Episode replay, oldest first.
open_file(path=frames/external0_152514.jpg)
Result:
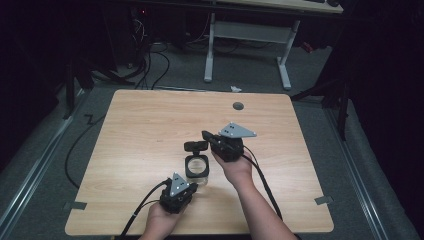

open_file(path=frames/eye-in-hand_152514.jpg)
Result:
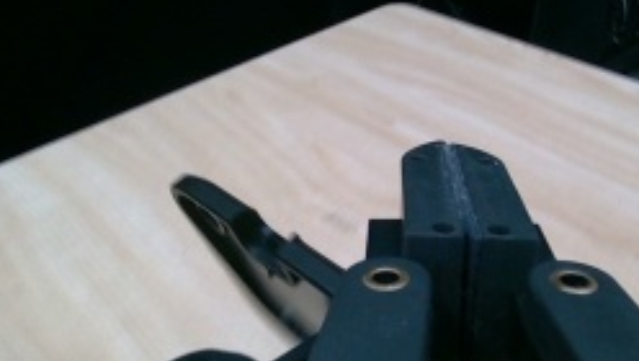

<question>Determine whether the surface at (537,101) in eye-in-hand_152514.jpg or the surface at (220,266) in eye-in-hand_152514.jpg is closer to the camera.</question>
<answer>Between the surface at (537,101) in eye-in-hand_152514.jpg and the surface at (220,266) in eye-in-hand_152514.jpg, the one more in the foreground is the surface at (220,266) in eye-in-hand_152514.jpg.</answer>
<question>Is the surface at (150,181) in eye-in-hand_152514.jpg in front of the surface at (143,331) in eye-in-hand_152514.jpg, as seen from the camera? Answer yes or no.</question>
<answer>No</answer>
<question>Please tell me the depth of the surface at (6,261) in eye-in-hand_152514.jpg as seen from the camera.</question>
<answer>The camera is separated from the surface at (6,261) in eye-in-hand_152514.jpg by 372 mm.</answer>
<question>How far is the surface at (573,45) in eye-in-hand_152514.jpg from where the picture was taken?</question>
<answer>The distance between the lens and the surface at (573,45) in eye-in-hand_152514.jpg is 1186 mm.</answer>
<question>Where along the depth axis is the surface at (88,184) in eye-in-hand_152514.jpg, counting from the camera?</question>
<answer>The range from the camera to the surface at (88,184) in eye-in-hand_152514.jpg is 425 mm.</answer>
